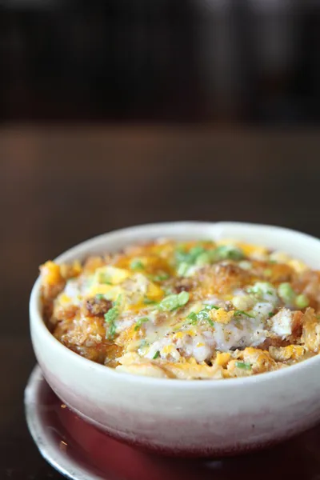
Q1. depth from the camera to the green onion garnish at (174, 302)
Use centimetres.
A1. The green onion garnish at (174, 302) sits about 43.6 centimetres away.

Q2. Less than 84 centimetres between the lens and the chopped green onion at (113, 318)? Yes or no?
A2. Yes.

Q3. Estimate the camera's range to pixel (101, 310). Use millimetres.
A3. Around 443 millimetres.

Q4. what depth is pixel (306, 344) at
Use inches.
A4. It's 16.4 inches away.

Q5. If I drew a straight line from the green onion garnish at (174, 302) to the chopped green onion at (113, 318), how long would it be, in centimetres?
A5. ~2.8 centimetres

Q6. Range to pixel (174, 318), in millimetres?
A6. I'd say 429 millimetres.

